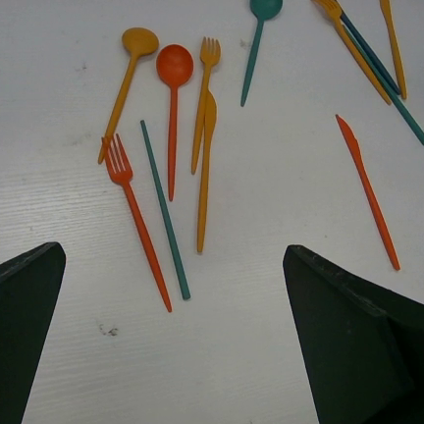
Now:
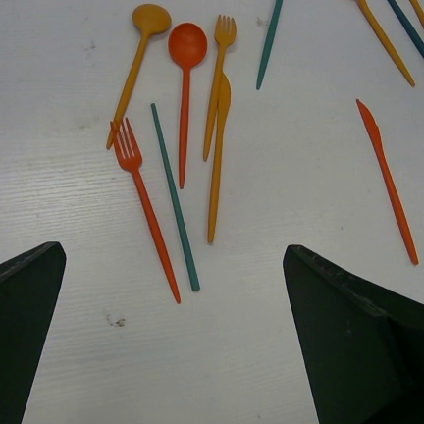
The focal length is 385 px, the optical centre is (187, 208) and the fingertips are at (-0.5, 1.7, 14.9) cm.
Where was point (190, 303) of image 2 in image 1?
[181, 312]
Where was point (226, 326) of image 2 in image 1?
[216, 333]
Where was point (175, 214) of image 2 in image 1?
[166, 225]
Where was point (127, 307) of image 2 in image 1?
[119, 316]
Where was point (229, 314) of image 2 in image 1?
[219, 322]
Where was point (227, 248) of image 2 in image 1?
[216, 258]
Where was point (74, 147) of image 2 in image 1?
[66, 162]
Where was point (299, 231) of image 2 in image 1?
[286, 239]
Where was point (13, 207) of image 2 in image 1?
[7, 221]
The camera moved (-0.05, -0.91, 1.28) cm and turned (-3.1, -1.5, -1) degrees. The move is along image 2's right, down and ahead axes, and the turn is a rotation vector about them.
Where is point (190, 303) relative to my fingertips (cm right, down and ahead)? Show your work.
Match in image 1: (181, 312)
Lens distortion: small
Without the rotation = (181, 312) rotated by (3.1, 1.5, 1) degrees = (189, 290)
Shift in y = 290 - 303 = -13 px
Pixels from centre = 290 - 208 = 82 px
Depth = (focal length × move down - pixels from centre × move ahead) / shift = (385 × (-0.91) - 82 × 1.28) / (-13) = (-350.35 - 104.96) / (-13) = -455.31 / (-13) = 35.0 cm
Right of the camera = (x - centre x) × depth / focal length = (190 - 187) × 35.0 / 385 = 0.3 cm
Down from the camera = (y - centre y) × depth / focal length = (303 - 208) × 35.0 / 385 = 8.6 cm
From the fingertips = (right, down, depth) - fingertips = (0.3, 8.6, 35.0) - (-0.5, 1.7, 14.9) = (0.8, 6.9, 20.1) cm
Is that point where the fingertips would close? no
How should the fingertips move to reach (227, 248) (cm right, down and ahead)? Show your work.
Match in image 1: (216, 258)
Lens distortion: small, but the shift is too small to rely on once the turn is undone
Depth ≈ 35.8 cm
Right of the camera = (x - centre x) × depth / focal length = (227 - 187) × 35.8 / 385 = 3.7 cm
Down from the camera = (y - centre y) × depth / focal length = (248 - 208) × 35.8 / 385 = 3.7 cm
From the fingertips = (right, down, depth) - fingertips = (3.7, 3.7, 35.8) - (-0.5, 1.7, 14.9) = (4.2, 2.0, 20.9) cm
Is that point where the fingertips would close? no
